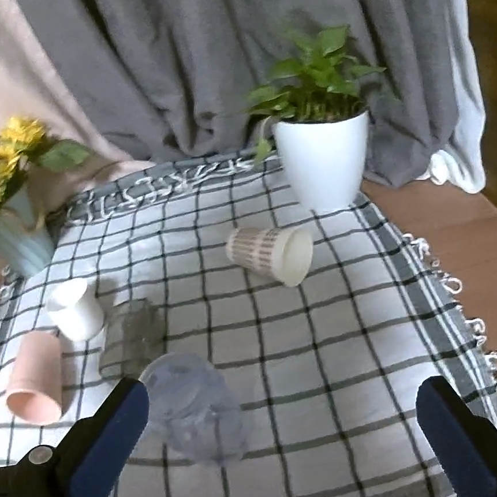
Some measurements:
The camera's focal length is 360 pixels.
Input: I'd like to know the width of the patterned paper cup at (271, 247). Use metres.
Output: ~0.063 metres
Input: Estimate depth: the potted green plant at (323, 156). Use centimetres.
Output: ~46.4 centimetres
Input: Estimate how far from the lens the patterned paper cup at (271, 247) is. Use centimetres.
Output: ~41.4 centimetres
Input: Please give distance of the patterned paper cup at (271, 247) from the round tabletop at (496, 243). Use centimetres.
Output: ~33.2 centimetres
